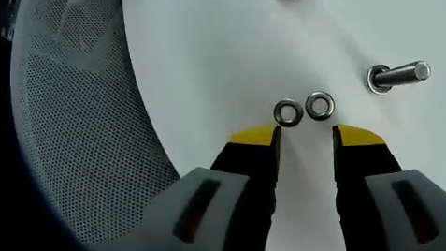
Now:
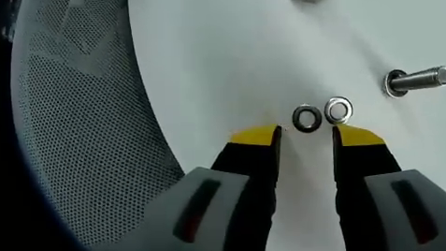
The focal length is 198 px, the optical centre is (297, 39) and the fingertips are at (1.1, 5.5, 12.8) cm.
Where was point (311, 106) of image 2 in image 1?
[293, 101]
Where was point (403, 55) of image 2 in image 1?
[389, 50]
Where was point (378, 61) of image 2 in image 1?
[362, 56]
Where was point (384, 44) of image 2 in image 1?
[368, 39]
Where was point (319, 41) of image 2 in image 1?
[302, 36]
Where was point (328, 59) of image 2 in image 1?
[311, 54]
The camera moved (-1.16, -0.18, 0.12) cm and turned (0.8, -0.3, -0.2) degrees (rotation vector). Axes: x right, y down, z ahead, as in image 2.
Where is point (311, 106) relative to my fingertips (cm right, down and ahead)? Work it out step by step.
In image 1: (293, 101)
Lens distortion: small
With the camera's turn undone = (293, 101) rotated by (-0.8, 0.3, 0.2) degrees = (294, 104)
Parallax in x = 294 - 311 = -17 px
Pixels from centre = 294 - 297 = -3 px
Depth = (focal length × move right - pixels from centre × move ahead) / parallax = (198 × (-1.16) - (-3) × 0.12) / (-17) = (-229.68 - (-0.36)) / (-17) = -229.32 / (-17) = 13.5 cm
Right of the camera ≈ 1.0 cm
Down from the camera ≈ 4.8 cm
Offset = (right, down, depth) - fingertips = (1.0, 4.8, 13.5) - (1.1, 5.5, 12.8) = (-0.1, -0.7, 0.7) cm
Between the fingers? maybe
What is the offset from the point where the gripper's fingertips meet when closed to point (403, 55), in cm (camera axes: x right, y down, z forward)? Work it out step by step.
In image 1: (389, 50)
Lens distortion: too large to triangulate
Depth ≈ 13.5 cm
Right of the camera ≈ 8.1 cm
Down from the camera ≈ 1.2 cm
Offset = (right, down, depth) - fingertips = (8.1, 1.2, 13.5) - (1.1, 5.5, 12.8) = (7.0, -4.3, 0.7) cm
Between the fingers? no
